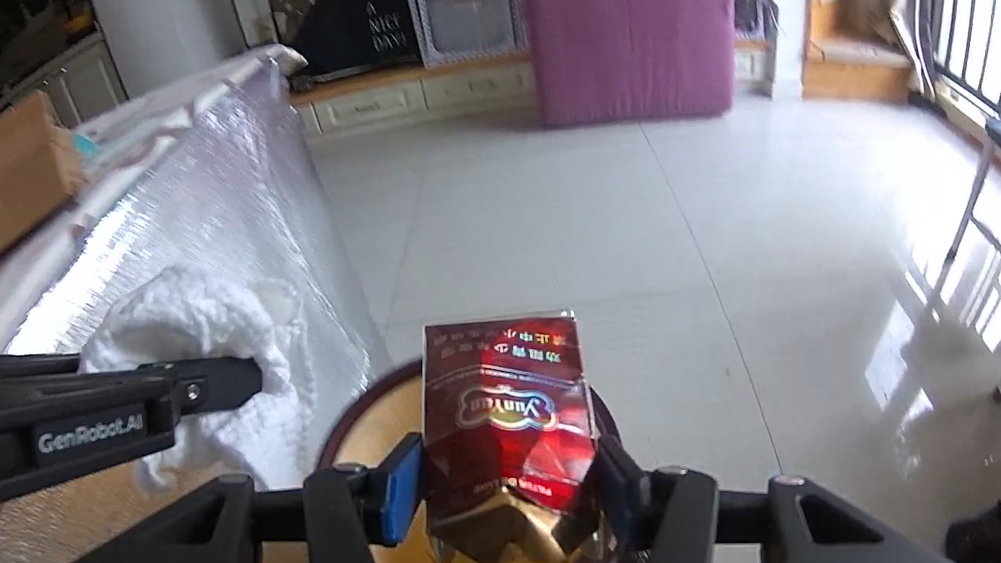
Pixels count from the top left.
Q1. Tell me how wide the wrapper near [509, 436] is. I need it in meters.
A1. ~0.041 meters

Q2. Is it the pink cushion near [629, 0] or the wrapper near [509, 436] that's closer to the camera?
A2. The wrapper

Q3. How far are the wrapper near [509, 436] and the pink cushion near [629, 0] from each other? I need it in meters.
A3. ~1.816 meters

